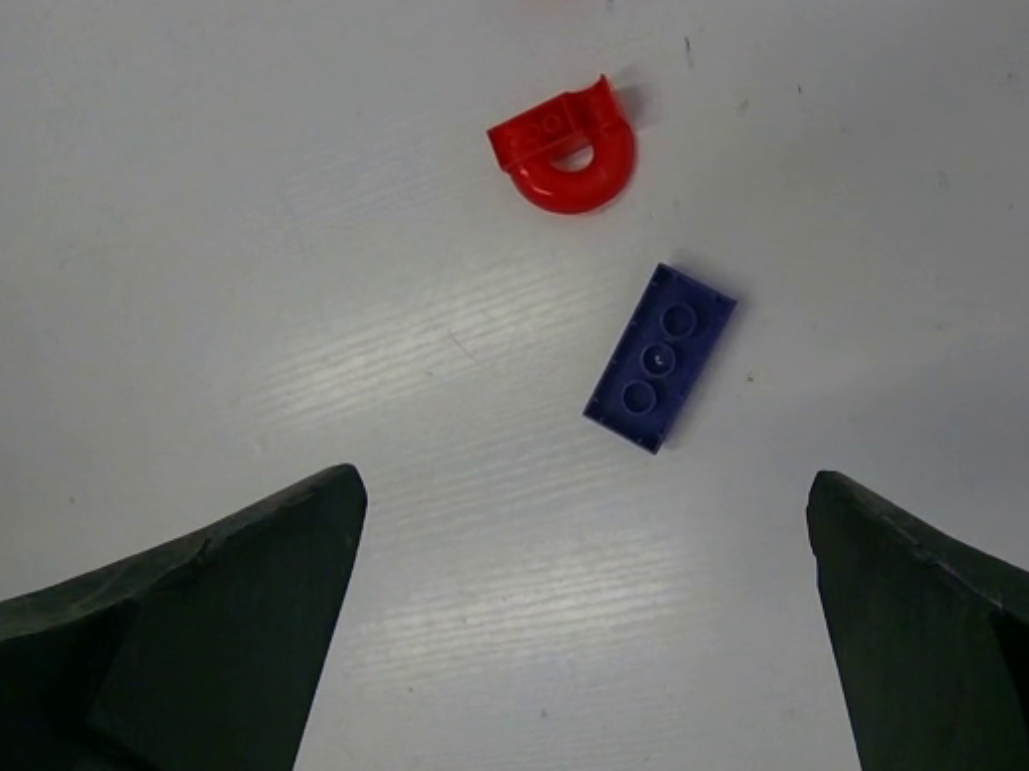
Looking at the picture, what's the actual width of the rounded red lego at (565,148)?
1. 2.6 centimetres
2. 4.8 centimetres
2
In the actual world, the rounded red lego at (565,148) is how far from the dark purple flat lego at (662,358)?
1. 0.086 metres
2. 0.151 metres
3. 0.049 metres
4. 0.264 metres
1
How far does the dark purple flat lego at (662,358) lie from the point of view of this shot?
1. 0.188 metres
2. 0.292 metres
2
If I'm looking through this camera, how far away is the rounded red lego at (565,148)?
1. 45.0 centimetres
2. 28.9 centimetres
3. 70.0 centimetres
2
